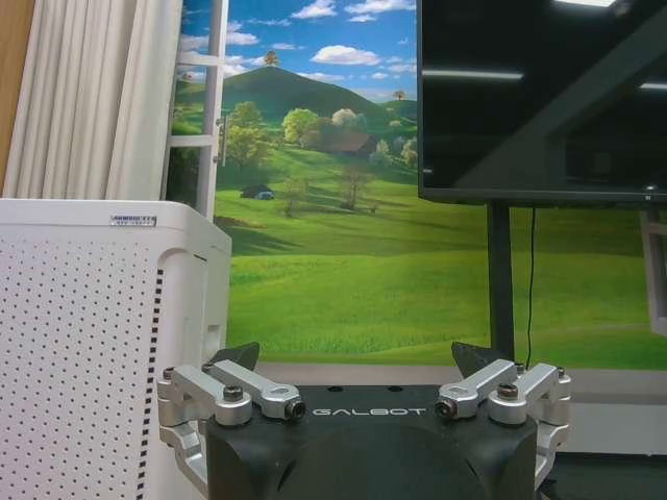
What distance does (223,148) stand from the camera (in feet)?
3.83

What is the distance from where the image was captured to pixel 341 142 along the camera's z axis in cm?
115.7

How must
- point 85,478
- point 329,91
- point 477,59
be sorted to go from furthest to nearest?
point 329,91
point 477,59
point 85,478

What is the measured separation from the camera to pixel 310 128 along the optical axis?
3.829ft

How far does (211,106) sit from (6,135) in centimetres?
50.6

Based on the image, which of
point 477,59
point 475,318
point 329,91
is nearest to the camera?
point 477,59

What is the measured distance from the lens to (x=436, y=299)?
1.08 m

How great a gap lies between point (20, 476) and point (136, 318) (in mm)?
254

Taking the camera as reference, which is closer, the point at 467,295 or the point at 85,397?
the point at 85,397

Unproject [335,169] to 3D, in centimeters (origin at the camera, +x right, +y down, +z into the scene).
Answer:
(-0.1, -24.3, 114.5)

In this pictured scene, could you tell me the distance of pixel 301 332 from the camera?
1081 mm

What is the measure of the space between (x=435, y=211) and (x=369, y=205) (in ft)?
0.59

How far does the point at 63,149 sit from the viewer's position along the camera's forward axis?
1024 mm

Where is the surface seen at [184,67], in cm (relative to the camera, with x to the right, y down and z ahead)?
(-44.7, -56.4, 121.2)

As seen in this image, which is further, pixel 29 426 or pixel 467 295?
pixel 467 295

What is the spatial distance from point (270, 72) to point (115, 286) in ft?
2.81

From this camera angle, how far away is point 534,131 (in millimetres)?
869

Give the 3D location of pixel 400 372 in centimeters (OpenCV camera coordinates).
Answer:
(16.8, 29.9, 105.6)

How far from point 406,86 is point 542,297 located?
0.69m

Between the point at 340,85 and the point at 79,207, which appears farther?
the point at 340,85

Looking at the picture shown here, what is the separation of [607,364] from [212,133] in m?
1.23

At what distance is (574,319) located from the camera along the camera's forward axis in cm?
105.7

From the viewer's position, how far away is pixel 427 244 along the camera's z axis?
3.618 ft
